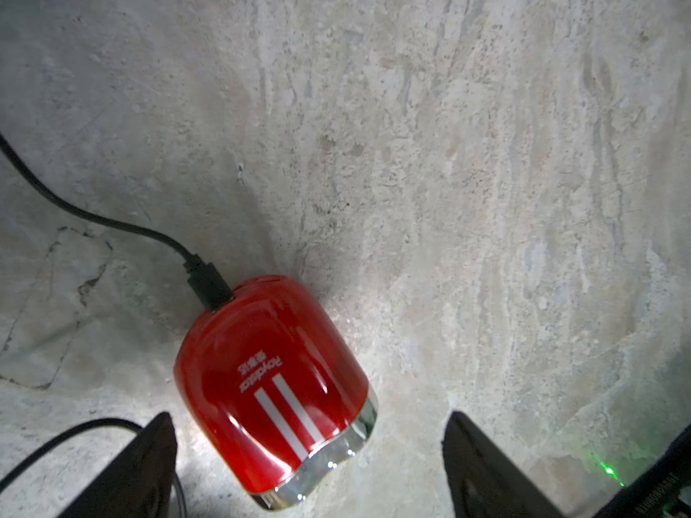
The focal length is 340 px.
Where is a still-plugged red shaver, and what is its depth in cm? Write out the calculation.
Position in the image: (271, 390)
Edges: (218, 310), (333, 467)
Size in pixels = sqrt((333 - 218)**2 + (467 - 310)**2) = 195 px
Physical size ~ 6.3 cm
Depth = focal length * physical size / size in pixels = 340 * 6.3 / 195 = 11.0 cm
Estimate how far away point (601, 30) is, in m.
0.171
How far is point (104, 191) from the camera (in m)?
0.123
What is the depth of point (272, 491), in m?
0.109
